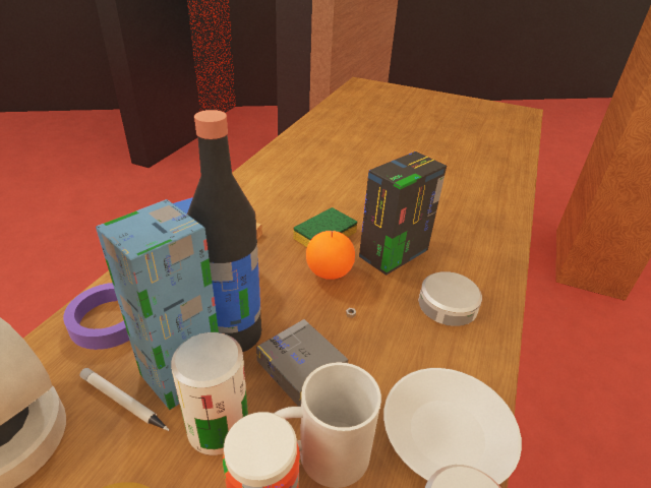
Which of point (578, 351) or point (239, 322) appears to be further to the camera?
point (578, 351)

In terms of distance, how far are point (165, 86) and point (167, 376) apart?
8.247 ft

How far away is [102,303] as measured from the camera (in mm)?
654

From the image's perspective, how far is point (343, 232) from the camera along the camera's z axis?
79.2 cm

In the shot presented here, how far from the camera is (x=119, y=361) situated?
22.74 inches

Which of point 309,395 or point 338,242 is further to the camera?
point 338,242

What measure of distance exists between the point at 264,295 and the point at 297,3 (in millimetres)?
1353

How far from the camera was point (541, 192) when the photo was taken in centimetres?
270.1

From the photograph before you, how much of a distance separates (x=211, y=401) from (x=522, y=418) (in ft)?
4.482

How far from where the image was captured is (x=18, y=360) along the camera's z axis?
1.406 feet

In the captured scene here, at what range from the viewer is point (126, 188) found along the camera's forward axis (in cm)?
252.3

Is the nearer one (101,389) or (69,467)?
(69,467)

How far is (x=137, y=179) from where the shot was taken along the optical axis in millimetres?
2608

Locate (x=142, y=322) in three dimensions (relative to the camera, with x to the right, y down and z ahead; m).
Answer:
(-0.177, 0.077, 0.452)

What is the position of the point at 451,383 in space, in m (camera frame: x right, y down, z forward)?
(0.150, 0.167, 0.555)

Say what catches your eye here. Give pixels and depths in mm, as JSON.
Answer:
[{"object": "sponge", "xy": [324, 224], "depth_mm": 797}, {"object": "bottle", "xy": [227, 233], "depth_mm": 484}, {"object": "can", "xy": [210, 388], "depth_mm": 417}, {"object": "jar", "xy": [261, 453], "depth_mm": 379}]

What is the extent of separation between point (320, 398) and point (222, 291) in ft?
0.529

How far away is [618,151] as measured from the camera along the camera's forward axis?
1.673m
